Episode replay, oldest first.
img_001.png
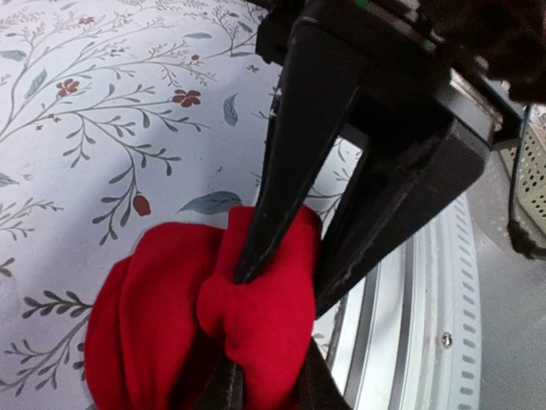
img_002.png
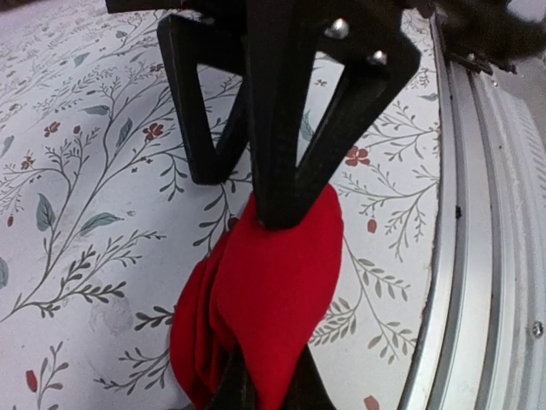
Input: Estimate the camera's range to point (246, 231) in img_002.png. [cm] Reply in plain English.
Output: About 10 centimeters from the camera.
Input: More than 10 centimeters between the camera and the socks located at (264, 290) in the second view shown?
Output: no
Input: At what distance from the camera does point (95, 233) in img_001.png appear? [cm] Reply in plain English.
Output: It's roughly 10 centimeters from the lens.
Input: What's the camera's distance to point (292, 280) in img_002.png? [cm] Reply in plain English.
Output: Roughly 8 centimeters from the viewpoint.
